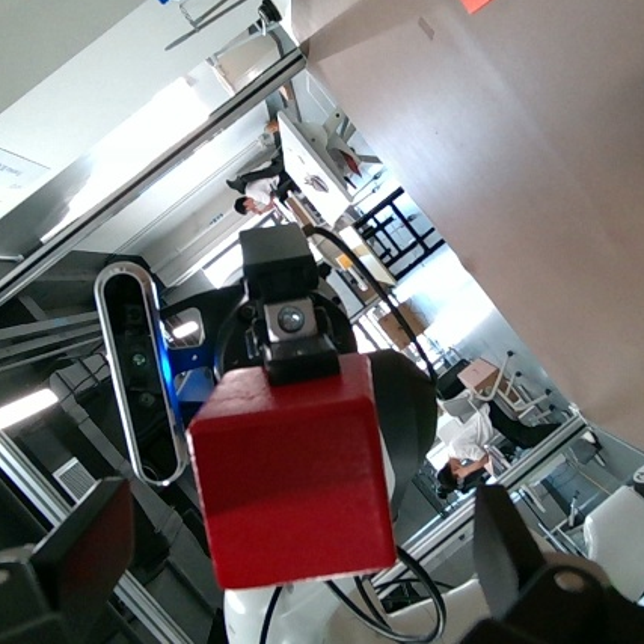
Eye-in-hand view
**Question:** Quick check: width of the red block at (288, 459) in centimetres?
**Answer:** 5.8 centimeters.

